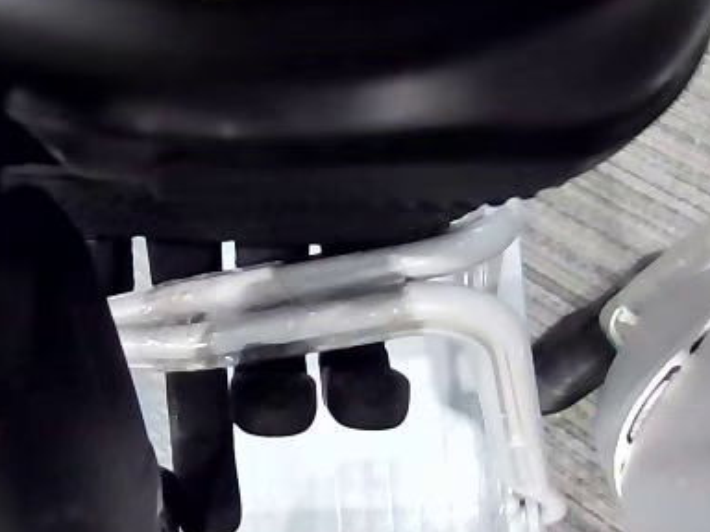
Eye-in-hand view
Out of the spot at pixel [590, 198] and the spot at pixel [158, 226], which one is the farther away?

the spot at pixel [590, 198]

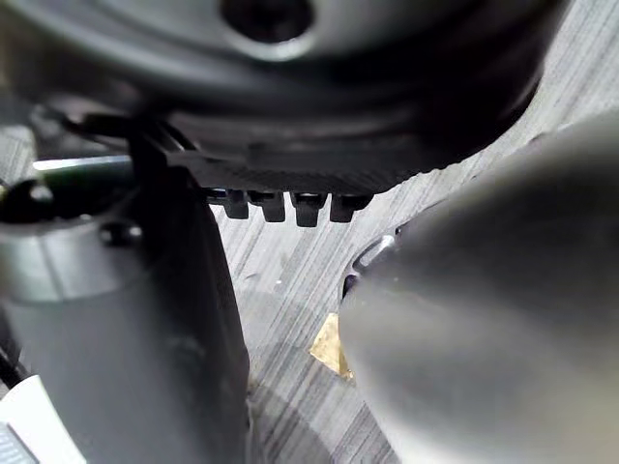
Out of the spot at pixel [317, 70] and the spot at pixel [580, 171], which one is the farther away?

the spot at pixel [580, 171]

